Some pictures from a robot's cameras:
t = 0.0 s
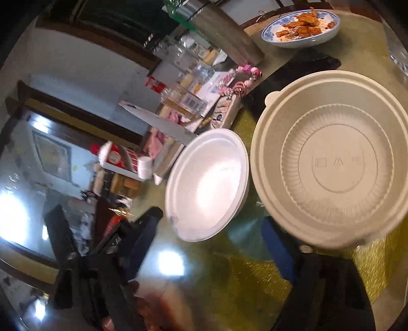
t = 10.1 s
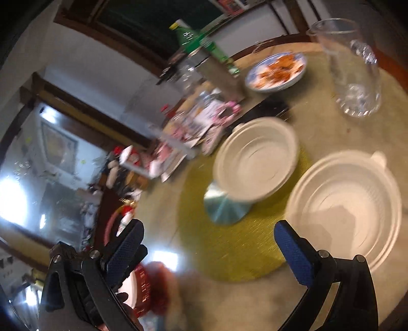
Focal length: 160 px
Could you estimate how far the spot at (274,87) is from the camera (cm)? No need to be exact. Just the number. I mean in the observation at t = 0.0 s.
18
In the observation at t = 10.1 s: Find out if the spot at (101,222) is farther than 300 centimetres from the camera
no
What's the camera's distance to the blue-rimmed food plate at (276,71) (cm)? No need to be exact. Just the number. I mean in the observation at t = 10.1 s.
32
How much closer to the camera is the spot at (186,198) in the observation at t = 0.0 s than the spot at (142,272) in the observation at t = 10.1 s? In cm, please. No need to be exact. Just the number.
12
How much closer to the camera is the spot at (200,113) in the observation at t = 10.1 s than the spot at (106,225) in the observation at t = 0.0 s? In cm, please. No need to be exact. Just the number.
51
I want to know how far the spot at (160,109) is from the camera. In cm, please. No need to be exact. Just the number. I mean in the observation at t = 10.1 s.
169
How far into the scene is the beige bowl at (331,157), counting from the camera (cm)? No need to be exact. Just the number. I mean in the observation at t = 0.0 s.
12
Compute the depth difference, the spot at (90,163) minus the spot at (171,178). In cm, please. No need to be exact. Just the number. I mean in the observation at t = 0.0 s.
95
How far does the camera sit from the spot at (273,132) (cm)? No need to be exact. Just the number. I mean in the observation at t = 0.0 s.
14
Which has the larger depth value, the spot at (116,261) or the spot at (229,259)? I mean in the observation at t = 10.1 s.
spot at (229,259)
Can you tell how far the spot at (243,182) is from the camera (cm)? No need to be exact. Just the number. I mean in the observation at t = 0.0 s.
13
